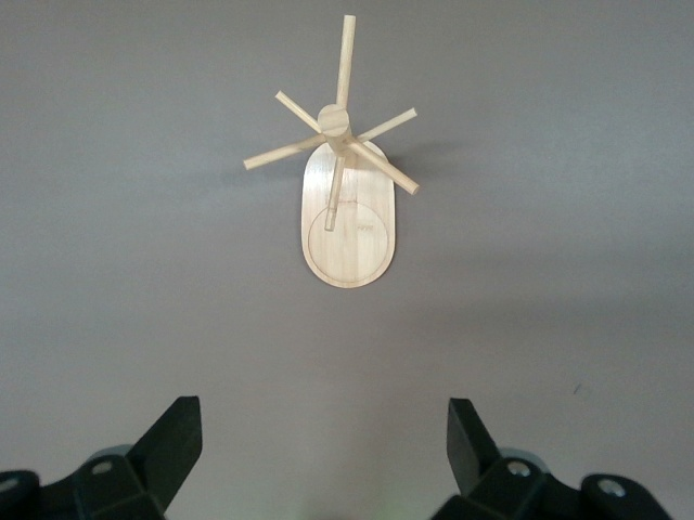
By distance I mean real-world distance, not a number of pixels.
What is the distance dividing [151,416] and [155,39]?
1.890 ft

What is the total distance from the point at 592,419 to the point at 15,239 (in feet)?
3.083

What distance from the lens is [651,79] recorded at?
1.924 ft

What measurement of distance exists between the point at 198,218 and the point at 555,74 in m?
0.557

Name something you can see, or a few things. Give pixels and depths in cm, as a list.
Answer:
- rack (347, 232): 62.2 cm

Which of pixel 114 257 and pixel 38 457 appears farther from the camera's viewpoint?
pixel 38 457

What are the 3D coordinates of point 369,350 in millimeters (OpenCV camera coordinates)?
(29, 133, 650)

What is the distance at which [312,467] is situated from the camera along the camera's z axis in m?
0.679

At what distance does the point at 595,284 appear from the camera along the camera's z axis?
0.626 metres

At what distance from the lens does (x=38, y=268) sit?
64.6 cm

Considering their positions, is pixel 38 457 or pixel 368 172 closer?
pixel 368 172

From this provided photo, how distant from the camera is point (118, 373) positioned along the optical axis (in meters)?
0.667

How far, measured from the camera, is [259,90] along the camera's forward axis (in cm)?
60.2

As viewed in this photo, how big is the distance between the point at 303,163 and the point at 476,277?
309 mm

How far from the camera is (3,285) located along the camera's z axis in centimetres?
65.2

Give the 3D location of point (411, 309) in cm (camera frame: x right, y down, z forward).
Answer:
(9.3, 6.8, 64.0)

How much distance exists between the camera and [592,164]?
23.78 inches
